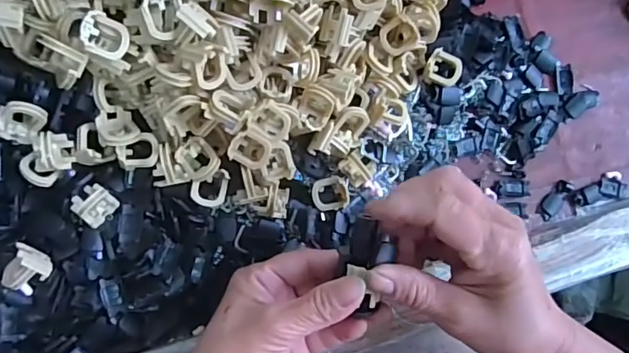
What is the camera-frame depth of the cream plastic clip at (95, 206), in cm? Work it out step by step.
Edges: (74, 194), (104, 223)
True span parallel to the image plane ≈ 2.5 cm
Span in pixels = √((104 - 74)² + (223 - 194)²) = 42 px
Focal length ≈ 510 px
Depth = focal length × true span / span in pixels = 510 × 2.5 / 42 = 30.4 cm
